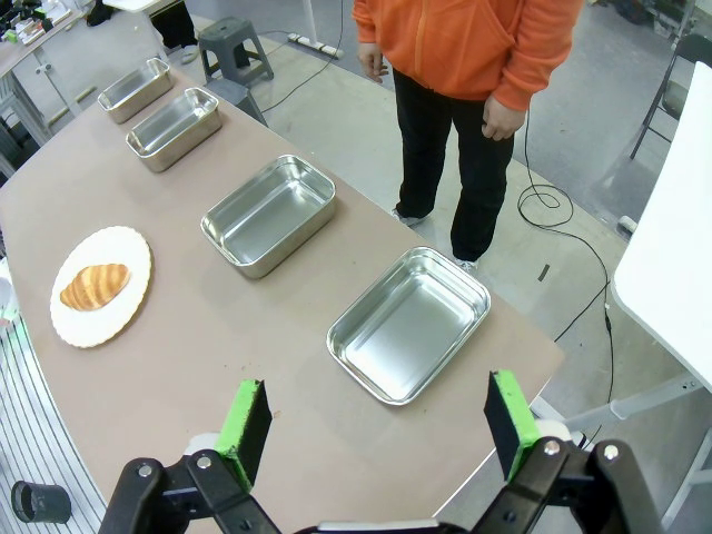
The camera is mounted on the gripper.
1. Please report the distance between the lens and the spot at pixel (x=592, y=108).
Maybe 201.8 cm.
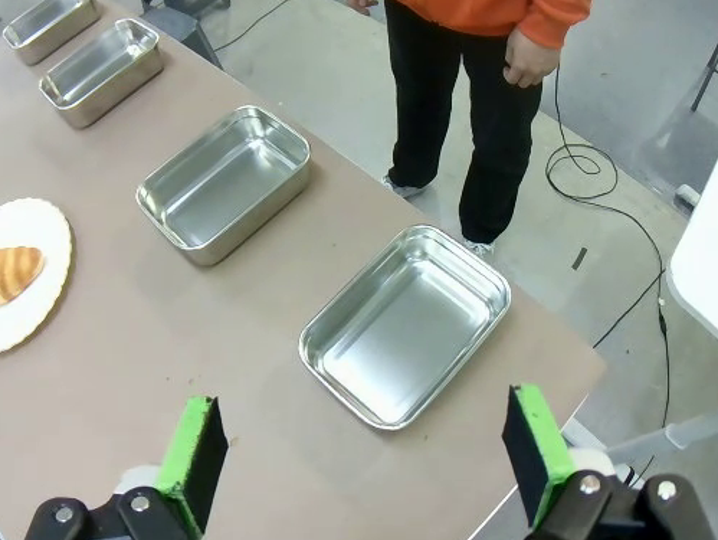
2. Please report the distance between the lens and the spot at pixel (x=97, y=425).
Maybe 47.8 cm.
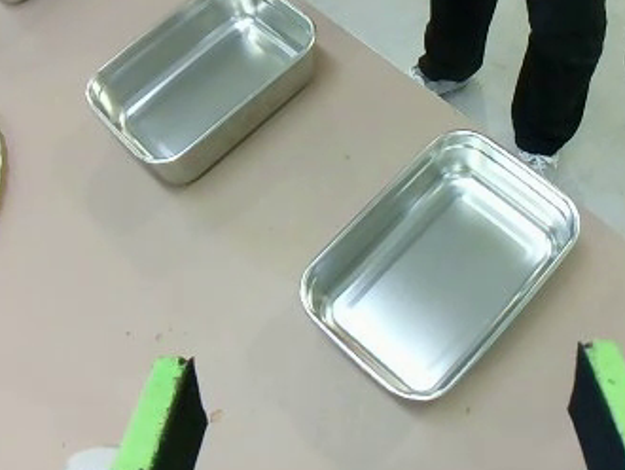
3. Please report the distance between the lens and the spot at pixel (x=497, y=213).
Maybe 52.1 cm.
